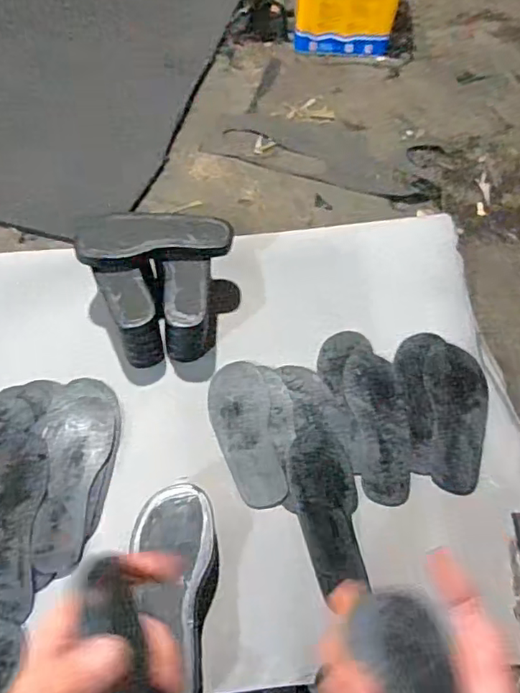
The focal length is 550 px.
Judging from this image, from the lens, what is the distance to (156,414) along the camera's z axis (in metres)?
0.84

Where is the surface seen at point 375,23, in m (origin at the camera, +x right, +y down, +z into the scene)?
(0.272, -0.764, 1.327)

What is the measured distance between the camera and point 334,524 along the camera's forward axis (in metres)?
0.75

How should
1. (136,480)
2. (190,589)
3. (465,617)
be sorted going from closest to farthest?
(465,617) < (190,589) < (136,480)

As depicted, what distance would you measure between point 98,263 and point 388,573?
61.8cm

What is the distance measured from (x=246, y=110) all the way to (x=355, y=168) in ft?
0.97

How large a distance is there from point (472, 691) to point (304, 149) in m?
1.06

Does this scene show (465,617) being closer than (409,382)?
Yes

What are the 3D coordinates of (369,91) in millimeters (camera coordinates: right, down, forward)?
(245, -577, 1269)

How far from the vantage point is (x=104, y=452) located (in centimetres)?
79.1

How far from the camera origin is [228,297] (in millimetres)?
997

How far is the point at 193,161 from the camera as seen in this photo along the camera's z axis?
3.861 ft

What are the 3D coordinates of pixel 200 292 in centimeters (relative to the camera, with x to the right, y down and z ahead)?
(-9.3, -8.2, 83.8)

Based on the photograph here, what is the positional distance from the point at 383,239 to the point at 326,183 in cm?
21.4

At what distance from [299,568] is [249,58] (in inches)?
46.87

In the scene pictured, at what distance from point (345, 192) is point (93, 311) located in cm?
57.0

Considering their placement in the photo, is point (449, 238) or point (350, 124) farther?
point (350, 124)

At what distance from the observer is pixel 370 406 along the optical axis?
33.89 inches

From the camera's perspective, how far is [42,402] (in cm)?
82.9

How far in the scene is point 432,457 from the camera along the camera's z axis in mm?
827

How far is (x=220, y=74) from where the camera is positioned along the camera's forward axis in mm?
1326

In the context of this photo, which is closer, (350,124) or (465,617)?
(465,617)

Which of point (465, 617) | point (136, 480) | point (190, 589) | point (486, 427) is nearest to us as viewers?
point (465, 617)
